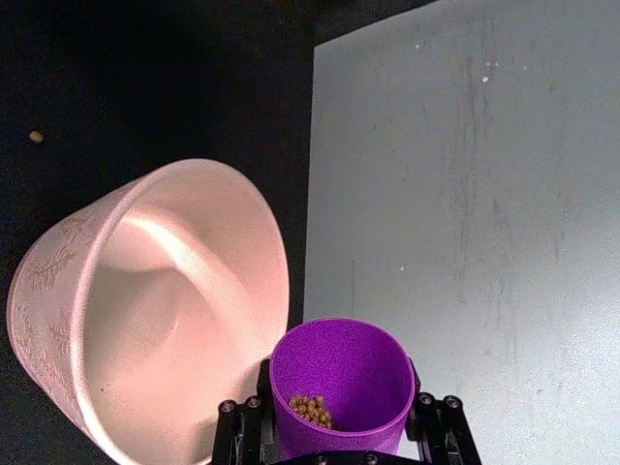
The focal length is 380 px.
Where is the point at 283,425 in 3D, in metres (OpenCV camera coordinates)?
(-0.009, 0.065, 0.129)

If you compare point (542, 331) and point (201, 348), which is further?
point (542, 331)

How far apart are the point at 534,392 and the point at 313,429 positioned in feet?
1.949

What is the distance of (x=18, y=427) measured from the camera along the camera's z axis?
16.8 cm

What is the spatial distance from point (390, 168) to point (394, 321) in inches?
10.87

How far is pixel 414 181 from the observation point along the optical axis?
26.79 inches

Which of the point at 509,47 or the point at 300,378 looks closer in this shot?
the point at 300,378

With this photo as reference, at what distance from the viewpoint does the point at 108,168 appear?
0.209 m

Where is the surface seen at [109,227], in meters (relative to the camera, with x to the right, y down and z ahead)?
(-0.065, -0.002, 0.124)

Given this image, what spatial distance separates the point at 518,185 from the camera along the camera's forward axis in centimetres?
61.0

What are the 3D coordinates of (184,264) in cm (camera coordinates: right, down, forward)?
(-7.7, 2.0, 23.6)

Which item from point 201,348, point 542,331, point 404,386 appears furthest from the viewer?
point 542,331

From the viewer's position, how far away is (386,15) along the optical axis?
2.126 ft

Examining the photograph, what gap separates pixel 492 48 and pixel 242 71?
0.526 m

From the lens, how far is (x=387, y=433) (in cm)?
11.6

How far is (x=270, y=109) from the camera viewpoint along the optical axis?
36.1 cm

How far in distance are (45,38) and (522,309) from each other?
0.647m

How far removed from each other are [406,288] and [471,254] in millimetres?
122

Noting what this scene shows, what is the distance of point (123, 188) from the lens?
14.4 centimetres

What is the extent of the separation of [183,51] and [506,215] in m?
0.544

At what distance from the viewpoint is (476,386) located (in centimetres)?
60.3

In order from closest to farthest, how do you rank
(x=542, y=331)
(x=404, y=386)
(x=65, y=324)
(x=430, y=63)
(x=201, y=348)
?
(x=65, y=324) → (x=404, y=386) → (x=201, y=348) → (x=542, y=331) → (x=430, y=63)
